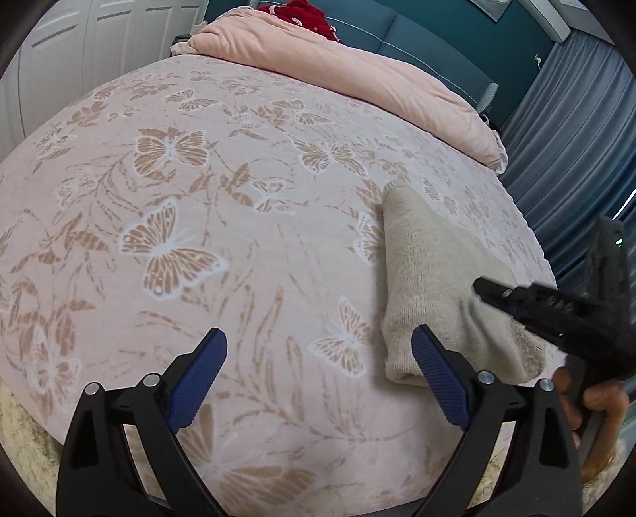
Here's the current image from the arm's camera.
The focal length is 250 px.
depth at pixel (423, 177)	550 mm
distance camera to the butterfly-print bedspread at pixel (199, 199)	256 mm
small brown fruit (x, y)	no small brown fruit in this image
